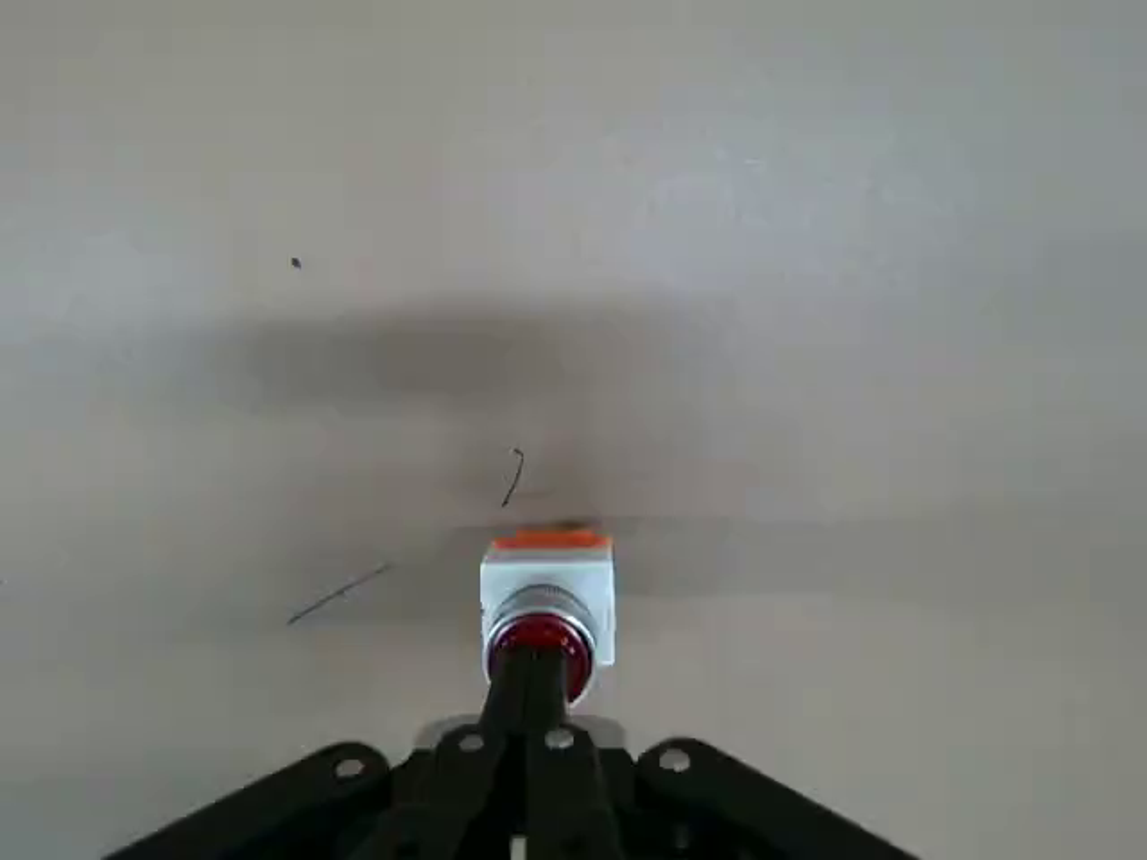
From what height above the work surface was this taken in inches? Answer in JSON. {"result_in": 8.9}
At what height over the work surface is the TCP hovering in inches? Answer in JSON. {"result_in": 3.3}
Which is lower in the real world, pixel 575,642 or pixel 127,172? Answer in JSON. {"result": "pixel 127,172"}
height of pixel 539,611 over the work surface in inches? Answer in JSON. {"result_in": 2.4}
